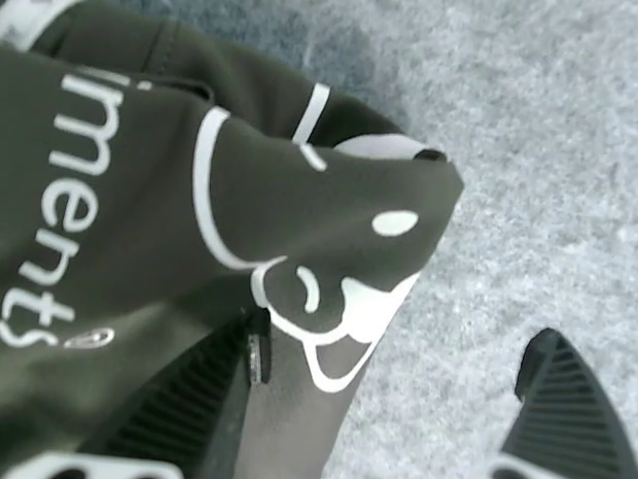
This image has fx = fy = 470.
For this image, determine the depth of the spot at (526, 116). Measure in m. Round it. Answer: 0.15m
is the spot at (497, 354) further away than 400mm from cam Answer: no
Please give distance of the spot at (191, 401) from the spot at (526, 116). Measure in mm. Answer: 132mm
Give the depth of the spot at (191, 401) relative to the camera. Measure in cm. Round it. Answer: 9cm
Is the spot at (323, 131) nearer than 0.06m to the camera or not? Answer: no
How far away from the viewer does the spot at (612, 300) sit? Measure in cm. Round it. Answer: 17cm
